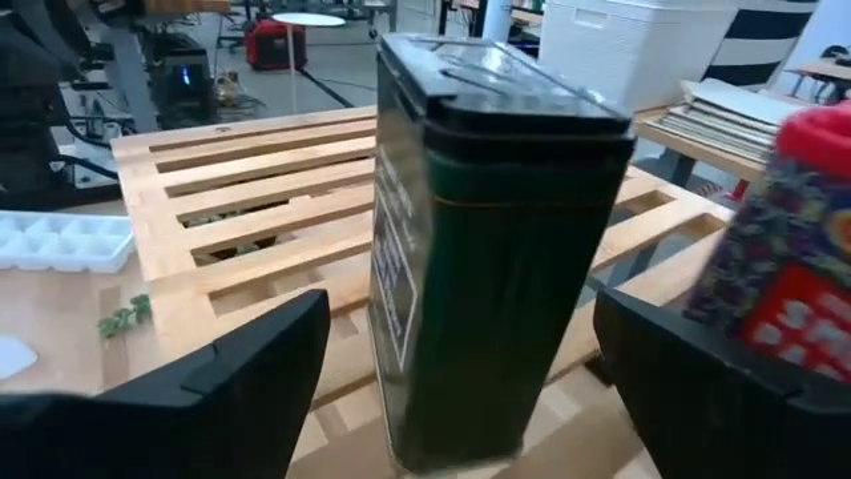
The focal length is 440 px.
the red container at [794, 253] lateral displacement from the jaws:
Right: 1.9 inches
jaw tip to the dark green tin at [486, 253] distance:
2.0 inches
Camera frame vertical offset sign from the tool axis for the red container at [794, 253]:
Up
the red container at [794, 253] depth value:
2.7 inches
